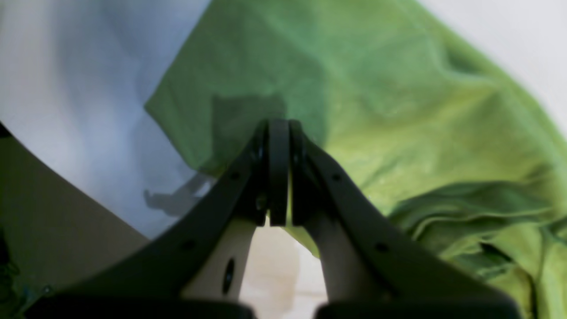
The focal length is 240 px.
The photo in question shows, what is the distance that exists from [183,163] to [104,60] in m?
0.088

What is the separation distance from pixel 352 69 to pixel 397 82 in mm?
26

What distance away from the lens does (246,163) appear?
90mm

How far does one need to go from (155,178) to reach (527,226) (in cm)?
24.3

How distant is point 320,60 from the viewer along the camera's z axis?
5.67 inches

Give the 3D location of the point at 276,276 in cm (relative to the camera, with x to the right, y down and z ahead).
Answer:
(-0.6, 9.2, 19.3)

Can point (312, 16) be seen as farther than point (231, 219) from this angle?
Yes

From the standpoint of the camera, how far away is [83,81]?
172 millimetres

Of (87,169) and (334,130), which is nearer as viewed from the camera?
(334,130)

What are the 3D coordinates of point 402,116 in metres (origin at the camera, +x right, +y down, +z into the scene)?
(0.069, -0.025, 0.141)

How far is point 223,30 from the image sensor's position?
148mm

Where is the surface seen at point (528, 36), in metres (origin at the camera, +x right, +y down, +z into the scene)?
(0.133, -0.067, 0.129)

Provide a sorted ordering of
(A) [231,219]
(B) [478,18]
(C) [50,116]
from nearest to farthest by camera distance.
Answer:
(A) [231,219]
(B) [478,18]
(C) [50,116]

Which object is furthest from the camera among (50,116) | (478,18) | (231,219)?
(50,116)

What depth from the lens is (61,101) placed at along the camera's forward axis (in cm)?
17.8

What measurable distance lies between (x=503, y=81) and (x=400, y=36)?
62mm

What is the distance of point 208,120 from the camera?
0.541 feet

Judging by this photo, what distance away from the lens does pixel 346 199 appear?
0.242 ft

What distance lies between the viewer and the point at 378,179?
0.146 m

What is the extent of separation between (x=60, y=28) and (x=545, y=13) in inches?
11.63

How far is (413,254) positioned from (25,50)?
0.867ft

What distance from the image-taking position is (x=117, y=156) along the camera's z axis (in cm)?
18.5

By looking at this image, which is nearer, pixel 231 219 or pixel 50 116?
pixel 231 219
